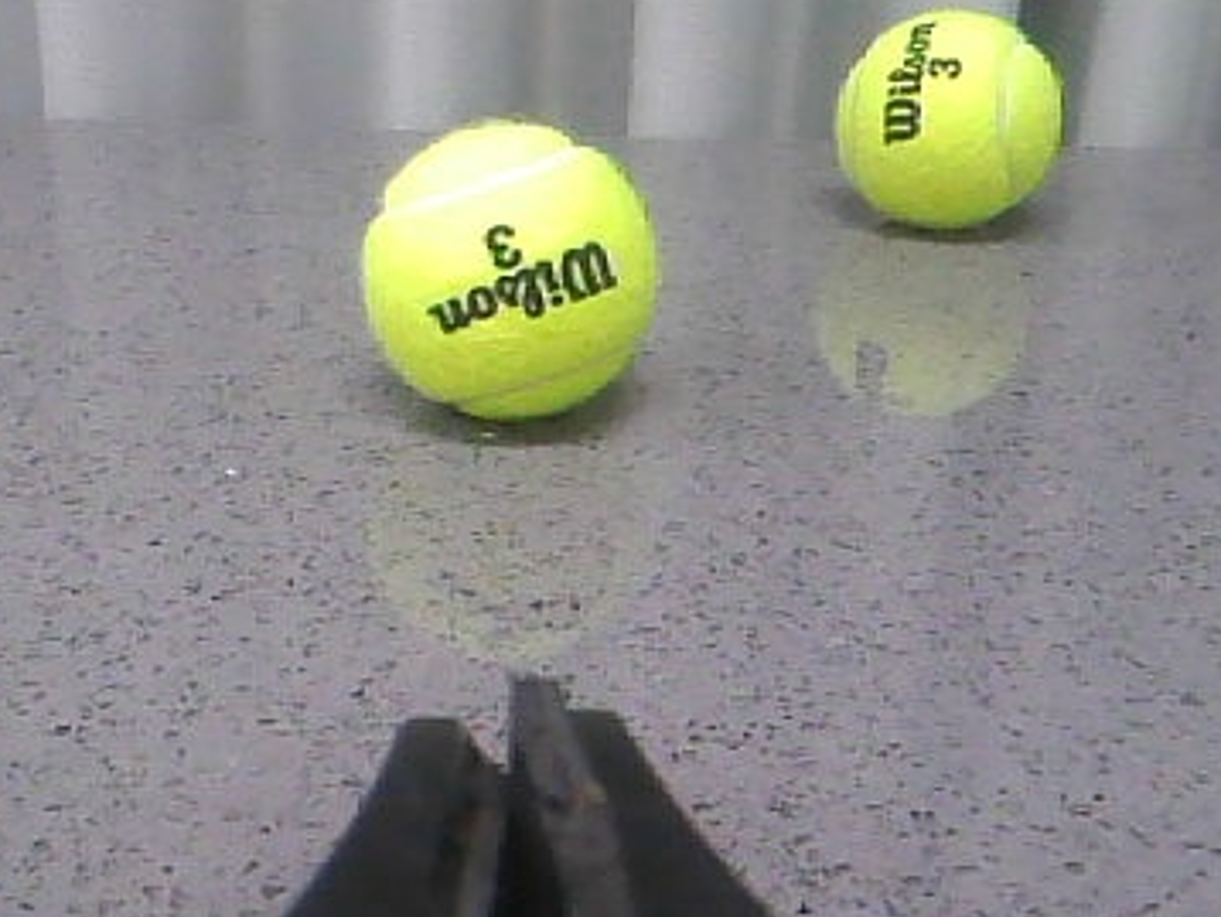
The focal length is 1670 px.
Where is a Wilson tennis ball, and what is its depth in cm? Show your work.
Position in the image: (949, 103)
Edge pixels: (837, 119), (1062, 119)
Apparent span = 1062 - 837 = 225 px
Real span ≈ 6.7 cm
Distance from the camera = focal length * real span / apparent span = 1670 * 6.7 / 225 = 49.7 cm
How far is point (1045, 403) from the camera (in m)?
0.404
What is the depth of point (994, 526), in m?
0.345
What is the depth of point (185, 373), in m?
0.414
